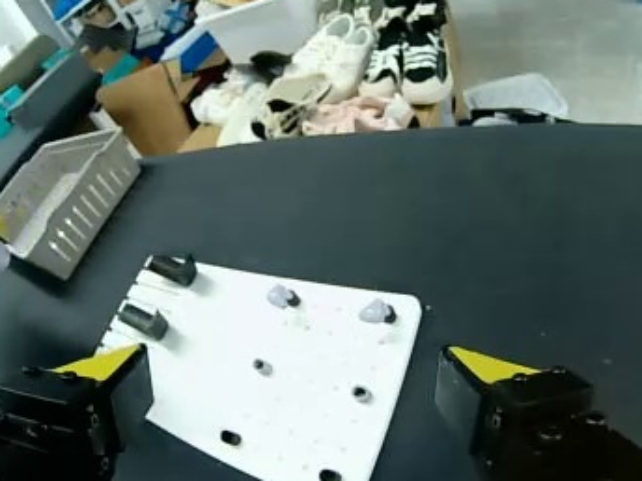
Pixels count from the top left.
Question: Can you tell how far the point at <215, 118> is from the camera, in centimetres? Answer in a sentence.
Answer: The camera is separated from the point at <215, 118> by 104.1 cm.

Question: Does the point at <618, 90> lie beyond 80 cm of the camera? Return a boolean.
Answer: true

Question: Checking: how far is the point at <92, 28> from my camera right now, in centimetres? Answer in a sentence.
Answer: The point at <92, 28> appears at a camera distance of 338.7 cm.

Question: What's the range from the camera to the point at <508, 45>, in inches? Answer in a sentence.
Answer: Relative to the camera, the point at <508, 45> sits at a depth of 67.0 in.

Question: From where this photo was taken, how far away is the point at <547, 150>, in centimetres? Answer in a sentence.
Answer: The distance from the camera to the point at <547, 150> is 32.0 cm.

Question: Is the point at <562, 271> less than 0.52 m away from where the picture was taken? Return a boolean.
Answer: true

